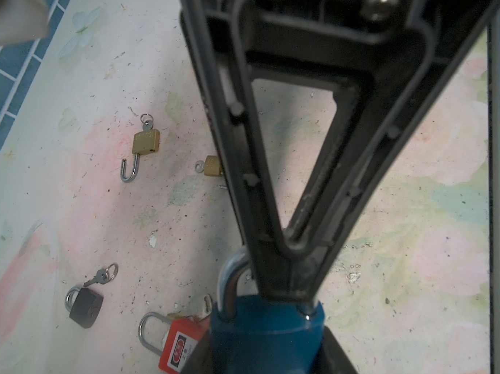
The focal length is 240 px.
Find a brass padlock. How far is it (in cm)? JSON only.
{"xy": [147, 140], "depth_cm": 31.3}
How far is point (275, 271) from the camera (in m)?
0.065
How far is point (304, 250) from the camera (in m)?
0.064
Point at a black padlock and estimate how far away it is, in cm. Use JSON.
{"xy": [84, 310], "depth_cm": 26.9}
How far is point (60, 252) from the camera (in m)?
0.324
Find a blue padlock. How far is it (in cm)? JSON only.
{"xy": [265, 336], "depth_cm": 7.3}
